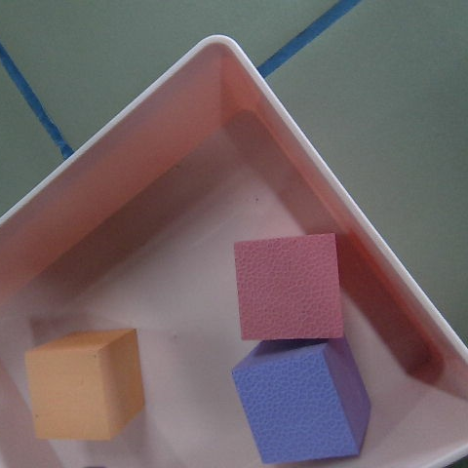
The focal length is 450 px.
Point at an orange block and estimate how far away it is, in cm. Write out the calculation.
Pixel: (85, 385)
Edges: (30, 393), (141, 380)
Size in pixels = √((141 − 30)² + (393 − 380)²) = 112 px
Real size ≈ 8.1 cm
Depth = focal length × real size ÷ size in pixels = 450 × 8.1 ÷ 112 = 32.5 cm
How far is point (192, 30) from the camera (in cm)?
35.0
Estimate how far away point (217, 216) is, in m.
0.34
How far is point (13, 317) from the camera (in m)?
0.40
